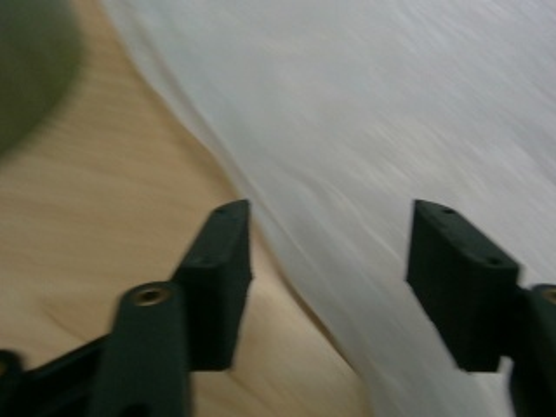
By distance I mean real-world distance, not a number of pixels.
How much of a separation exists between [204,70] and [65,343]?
0.431ft

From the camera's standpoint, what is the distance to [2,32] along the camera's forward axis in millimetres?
135

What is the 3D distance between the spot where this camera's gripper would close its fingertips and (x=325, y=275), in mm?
25

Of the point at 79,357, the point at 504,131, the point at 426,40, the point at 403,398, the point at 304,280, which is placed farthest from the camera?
the point at 426,40

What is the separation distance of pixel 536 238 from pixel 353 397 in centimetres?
8.8

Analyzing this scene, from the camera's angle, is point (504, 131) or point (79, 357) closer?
point (79, 357)

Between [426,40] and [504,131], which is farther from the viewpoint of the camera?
[426,40]

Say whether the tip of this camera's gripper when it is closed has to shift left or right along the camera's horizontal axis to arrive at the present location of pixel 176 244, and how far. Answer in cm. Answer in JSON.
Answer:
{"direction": "left", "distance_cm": 5.0}

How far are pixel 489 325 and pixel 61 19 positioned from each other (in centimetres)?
19.4

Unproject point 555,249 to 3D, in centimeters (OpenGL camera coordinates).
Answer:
(10.1, -1.5, -13.2)

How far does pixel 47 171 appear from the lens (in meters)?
0.155

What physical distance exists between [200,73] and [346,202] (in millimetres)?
99

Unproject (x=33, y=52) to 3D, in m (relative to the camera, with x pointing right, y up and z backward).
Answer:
(-0.094, 0.060, -0.150)

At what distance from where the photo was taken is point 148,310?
0.211ft

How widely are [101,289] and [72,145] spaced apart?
0.228 feet

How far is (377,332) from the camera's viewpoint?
114 mm

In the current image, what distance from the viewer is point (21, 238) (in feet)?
0.456

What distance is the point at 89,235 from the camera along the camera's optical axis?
0.138m

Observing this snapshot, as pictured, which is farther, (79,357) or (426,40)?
(426,40)

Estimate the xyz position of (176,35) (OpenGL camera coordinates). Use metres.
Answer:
(-0.053, 0.091, -0.202)

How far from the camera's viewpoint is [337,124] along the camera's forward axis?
0.538 ft

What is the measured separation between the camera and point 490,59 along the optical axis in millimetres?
184

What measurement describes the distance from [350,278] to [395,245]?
0.021 metres

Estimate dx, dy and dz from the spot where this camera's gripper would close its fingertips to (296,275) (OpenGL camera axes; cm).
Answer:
(-0.8, -1.7, -1.9)

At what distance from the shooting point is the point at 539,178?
0.146m

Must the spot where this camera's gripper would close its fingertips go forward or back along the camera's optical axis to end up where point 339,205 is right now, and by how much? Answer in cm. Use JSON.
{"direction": "forward", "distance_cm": 2.9}

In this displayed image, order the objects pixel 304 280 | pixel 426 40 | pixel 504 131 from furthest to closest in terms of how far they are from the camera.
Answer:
1. pixel 426 40
2. pixel 504 131
3. pixel 304 280
